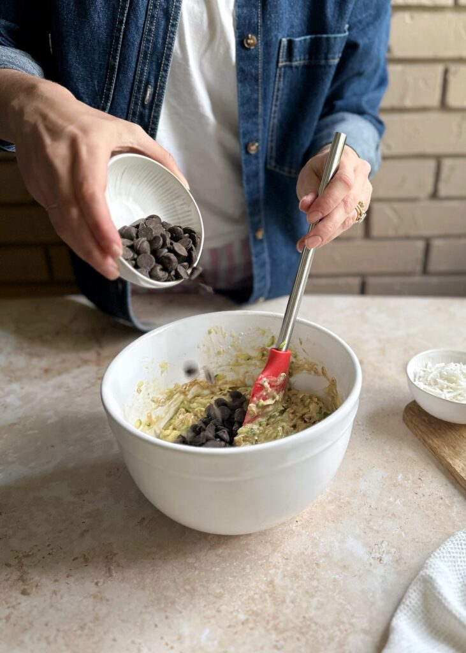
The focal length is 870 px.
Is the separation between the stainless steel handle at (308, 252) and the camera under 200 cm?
Yes.
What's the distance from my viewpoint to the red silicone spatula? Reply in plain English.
The depth of the red silicone spatula is 74.8 cm.
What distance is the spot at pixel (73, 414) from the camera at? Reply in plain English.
From the viewpoint of this photo, the spot at pixel (73, 414) is 81.9 cm away.
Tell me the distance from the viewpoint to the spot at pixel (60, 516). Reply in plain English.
Along the camera's viewing axis, the spot at pixel (60, 516) is 70.2 cm out.
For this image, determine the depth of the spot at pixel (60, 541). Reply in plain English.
The spot at pixel (60, 541) has a depth from the camera of 68.0 cm.
